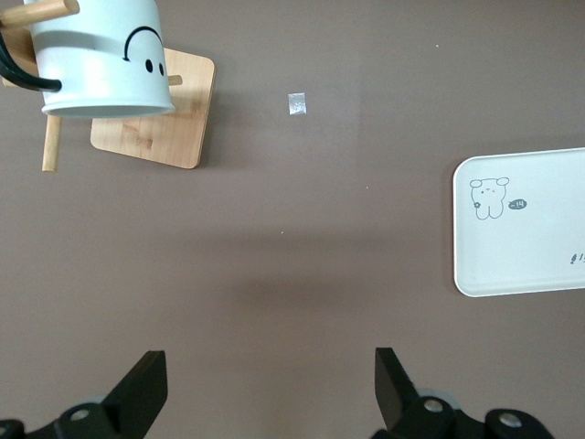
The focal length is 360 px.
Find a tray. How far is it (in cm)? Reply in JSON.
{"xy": [518, 210], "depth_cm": 54.2}
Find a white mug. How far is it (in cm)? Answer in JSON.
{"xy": [101, 54], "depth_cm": 23.5}
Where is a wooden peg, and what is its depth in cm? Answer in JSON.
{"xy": [53, 123], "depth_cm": 28.7}
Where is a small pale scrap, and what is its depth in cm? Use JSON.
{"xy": [297, 104], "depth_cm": 51.8}
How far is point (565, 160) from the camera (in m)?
0.53
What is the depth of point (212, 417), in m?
0.60
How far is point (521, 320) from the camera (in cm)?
57.2
